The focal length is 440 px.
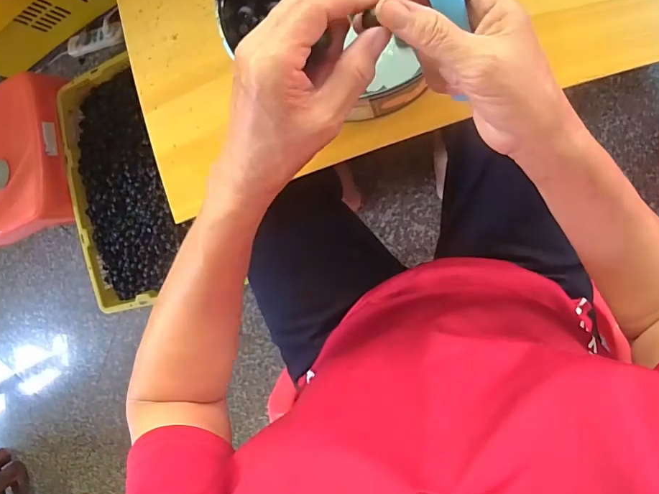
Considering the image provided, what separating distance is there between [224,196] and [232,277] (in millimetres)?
65

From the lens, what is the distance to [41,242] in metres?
1.076

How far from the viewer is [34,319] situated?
1.110m

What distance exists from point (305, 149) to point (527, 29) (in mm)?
146

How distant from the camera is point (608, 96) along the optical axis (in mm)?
795

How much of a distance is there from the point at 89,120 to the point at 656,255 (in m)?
0.940

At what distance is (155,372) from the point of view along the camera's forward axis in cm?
31.6

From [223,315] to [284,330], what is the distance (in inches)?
7.93

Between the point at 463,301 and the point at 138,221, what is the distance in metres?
0.639

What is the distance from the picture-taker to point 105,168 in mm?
785

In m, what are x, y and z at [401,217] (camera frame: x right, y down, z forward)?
(0.150, -0.062, 0.916)

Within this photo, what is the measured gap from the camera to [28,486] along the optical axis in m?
1.244

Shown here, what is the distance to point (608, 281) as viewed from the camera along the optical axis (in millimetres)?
289

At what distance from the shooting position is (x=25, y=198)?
0.714 metres

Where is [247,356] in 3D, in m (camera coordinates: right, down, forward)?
(-0.193, 0.258, 1.006)

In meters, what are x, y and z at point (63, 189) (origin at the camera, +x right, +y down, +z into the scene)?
(-0.525, -0.109, 0.755)

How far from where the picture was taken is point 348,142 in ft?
1.250
